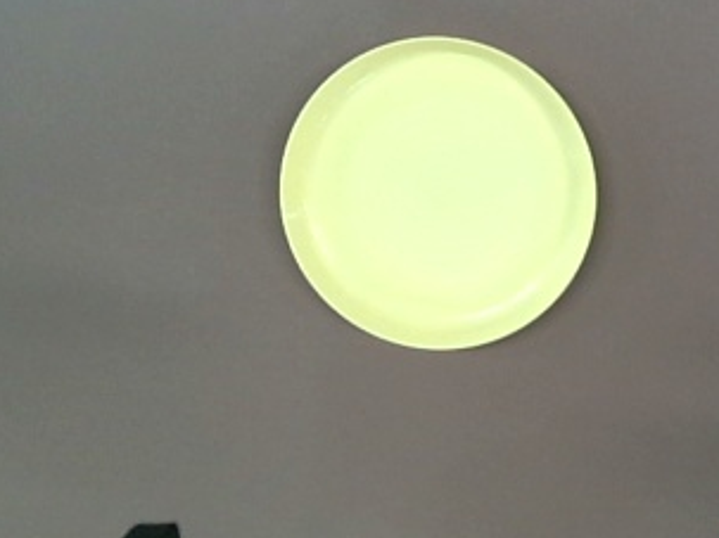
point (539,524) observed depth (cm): 59.1
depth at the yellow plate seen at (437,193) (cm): 54.8
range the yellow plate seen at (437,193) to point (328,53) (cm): 10.5
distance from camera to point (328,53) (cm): 55.0
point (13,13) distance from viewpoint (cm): 58.2
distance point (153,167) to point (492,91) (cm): 21.3
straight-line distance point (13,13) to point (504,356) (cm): 36.1
